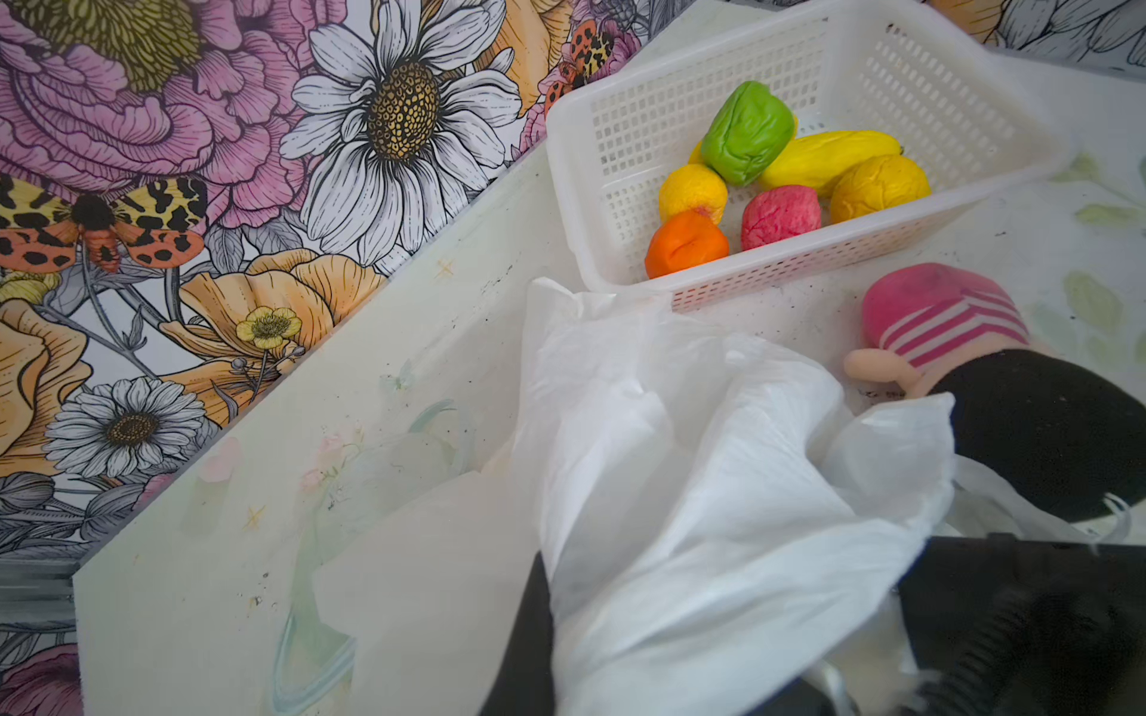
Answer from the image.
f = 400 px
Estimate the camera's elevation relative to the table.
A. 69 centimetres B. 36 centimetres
B

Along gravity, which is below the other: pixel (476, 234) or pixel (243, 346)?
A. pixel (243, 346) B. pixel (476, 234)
B

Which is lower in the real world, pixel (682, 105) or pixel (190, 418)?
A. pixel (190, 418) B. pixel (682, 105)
A

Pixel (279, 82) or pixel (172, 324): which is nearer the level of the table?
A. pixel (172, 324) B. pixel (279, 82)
A

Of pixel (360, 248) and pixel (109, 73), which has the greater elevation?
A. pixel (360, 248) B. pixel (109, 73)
B

